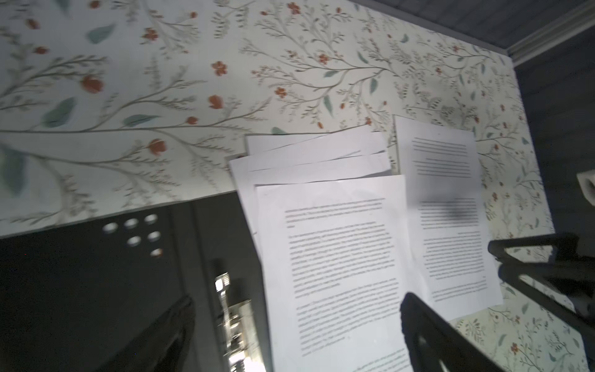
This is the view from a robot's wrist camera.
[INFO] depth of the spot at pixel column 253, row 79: 25 centimeters.
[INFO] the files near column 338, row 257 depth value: 26 centimeters.
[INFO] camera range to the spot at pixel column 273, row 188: 24 centimeters.
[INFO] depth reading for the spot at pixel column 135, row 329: 18 centimeters.
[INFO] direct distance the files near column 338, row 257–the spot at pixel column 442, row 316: 20 centimeters.
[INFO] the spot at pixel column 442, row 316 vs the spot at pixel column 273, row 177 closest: The spot at pixel column 273, row 177.
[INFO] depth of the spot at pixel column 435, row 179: 35 centimeters.
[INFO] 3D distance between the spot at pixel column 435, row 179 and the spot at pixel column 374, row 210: 15 centimeters.
